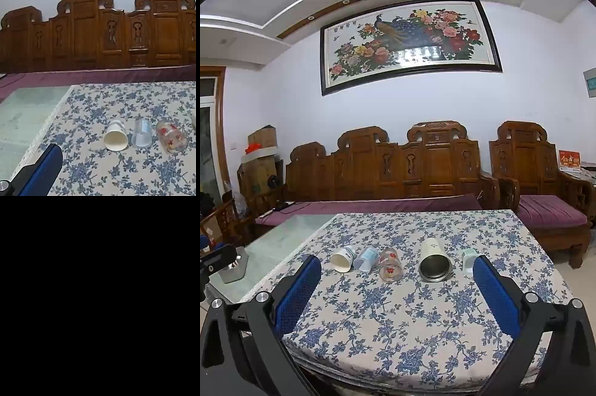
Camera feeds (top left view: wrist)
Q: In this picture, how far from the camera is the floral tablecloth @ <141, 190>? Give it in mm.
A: 408
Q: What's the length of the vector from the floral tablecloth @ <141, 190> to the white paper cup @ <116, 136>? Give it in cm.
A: 17.4
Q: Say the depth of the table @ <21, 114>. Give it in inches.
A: 32.7
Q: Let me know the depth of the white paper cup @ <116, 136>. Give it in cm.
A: 53.7
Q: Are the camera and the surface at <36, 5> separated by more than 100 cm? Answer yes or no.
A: yes
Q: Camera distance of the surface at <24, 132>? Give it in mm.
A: 698
